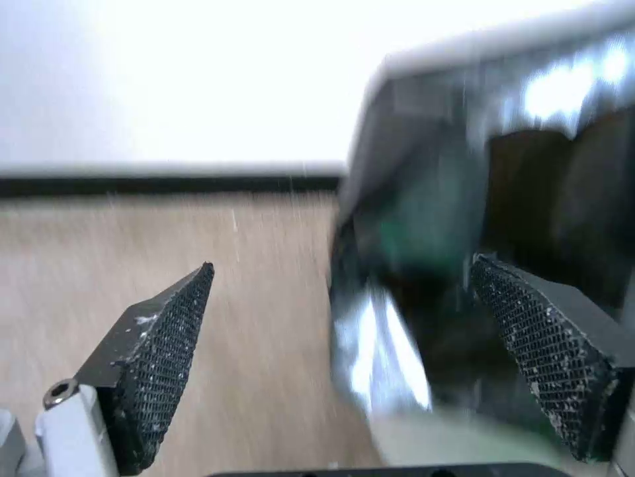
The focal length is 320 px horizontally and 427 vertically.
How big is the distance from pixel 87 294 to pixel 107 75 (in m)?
0.260

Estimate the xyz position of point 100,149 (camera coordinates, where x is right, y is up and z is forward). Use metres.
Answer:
(-0.383, 0.121, 0.563)

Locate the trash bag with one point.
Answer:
(437, 265)

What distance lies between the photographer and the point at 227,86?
535 mm

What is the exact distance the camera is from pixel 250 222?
59.2 centimetres

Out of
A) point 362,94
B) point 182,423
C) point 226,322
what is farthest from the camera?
point 362,94

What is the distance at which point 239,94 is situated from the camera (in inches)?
21.42

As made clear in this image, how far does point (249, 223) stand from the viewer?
59.2 centimetres

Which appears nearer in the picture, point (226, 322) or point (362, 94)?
point (226, 322)

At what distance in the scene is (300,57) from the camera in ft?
1.722

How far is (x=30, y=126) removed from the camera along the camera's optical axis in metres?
0.534

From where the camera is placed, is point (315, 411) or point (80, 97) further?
point (80, 97)

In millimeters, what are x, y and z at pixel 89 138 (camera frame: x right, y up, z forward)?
(-394, 134, 552)

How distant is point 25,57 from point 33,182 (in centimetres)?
17.3

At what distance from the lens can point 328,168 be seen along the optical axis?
2.025 feet

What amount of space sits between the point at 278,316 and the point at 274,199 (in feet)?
0.671

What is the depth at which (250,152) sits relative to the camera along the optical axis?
1.952ft

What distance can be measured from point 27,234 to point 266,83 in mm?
458
